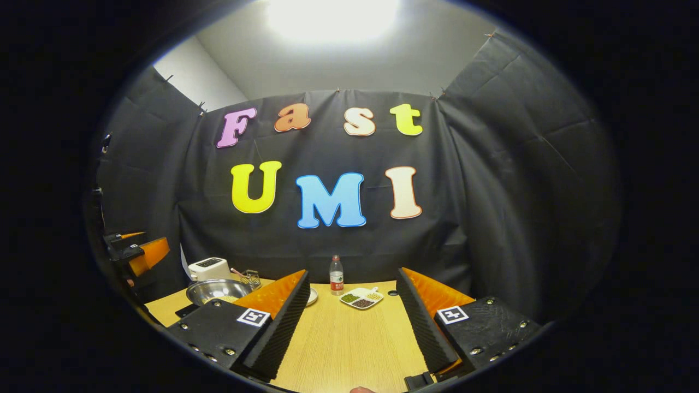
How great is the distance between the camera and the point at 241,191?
0.845 meters

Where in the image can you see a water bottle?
[336, 275]

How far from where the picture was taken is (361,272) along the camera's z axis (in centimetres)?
83.6

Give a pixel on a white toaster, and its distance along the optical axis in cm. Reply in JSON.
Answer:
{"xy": [209, 268], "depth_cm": 53.6}

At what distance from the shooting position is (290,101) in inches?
37.50

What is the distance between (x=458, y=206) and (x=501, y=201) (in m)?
0.245

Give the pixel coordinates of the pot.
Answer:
(213, 290)

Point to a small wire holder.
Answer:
(250,278)

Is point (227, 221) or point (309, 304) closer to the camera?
point (309, 304)

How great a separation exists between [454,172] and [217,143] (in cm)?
147.0

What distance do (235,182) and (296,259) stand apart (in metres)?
0.608

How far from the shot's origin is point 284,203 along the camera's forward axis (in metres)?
0.877

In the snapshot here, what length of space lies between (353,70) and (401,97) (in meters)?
1.476

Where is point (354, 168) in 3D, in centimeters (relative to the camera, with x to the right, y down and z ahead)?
(1.9, -18.8, 89.7)

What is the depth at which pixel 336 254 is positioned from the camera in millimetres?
853

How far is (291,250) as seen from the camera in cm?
85.4

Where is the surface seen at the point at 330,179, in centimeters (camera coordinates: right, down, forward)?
(-10.6, -12.2, 89.2)

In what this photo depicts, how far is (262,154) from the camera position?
896 millimetres

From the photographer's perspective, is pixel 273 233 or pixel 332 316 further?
pixel 273 233

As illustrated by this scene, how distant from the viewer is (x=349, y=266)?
2.762ft

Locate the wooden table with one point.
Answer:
(349, 344)
